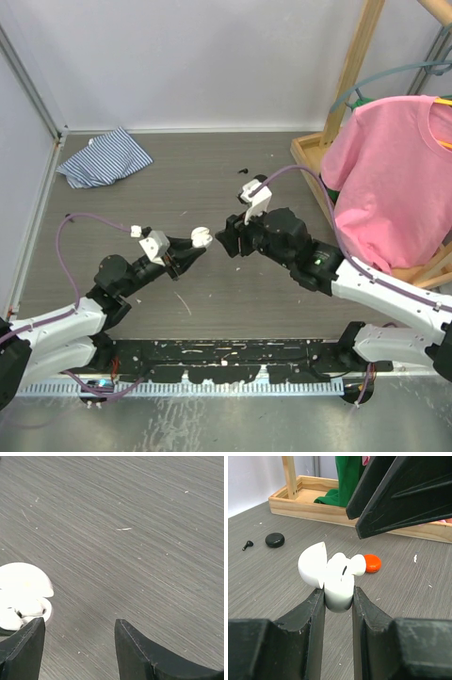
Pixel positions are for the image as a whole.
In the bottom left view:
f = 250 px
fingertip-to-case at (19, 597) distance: 5.2 centimeters.
